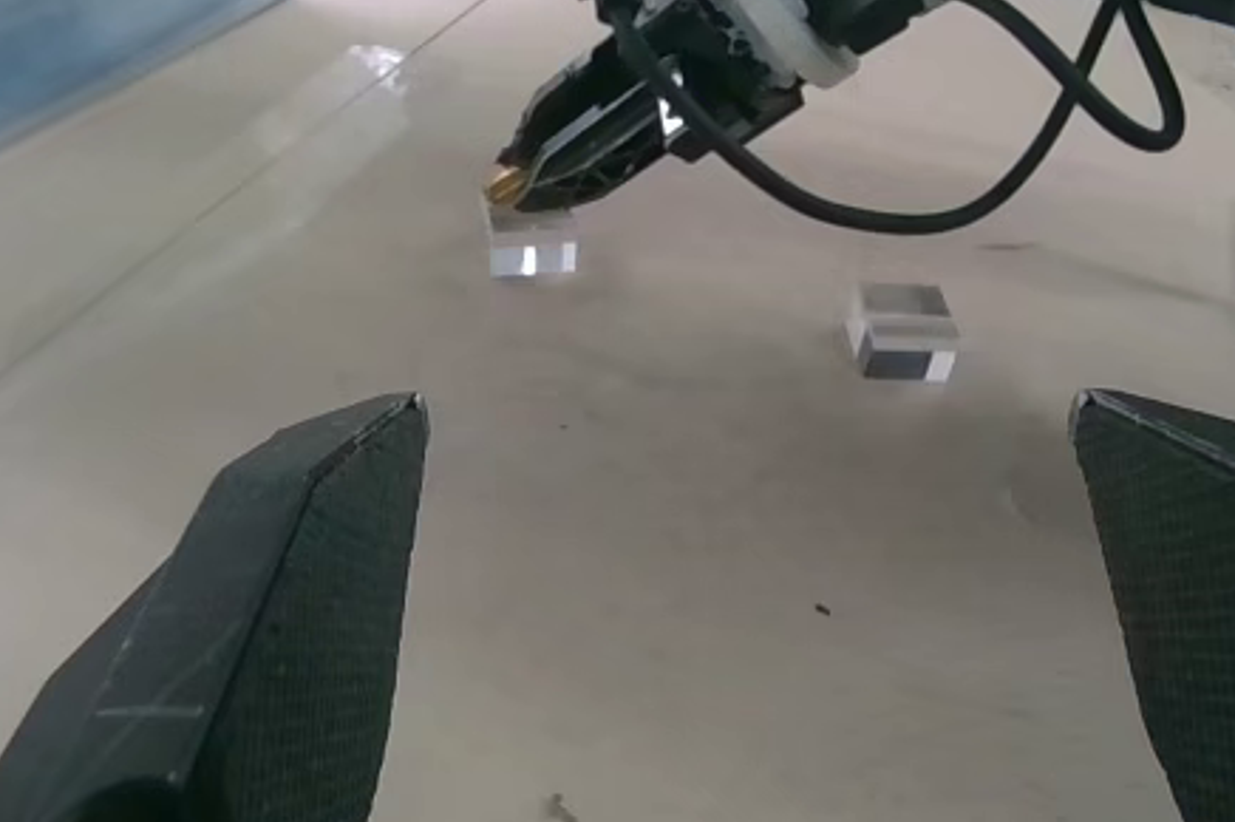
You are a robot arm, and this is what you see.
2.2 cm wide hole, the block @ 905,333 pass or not no
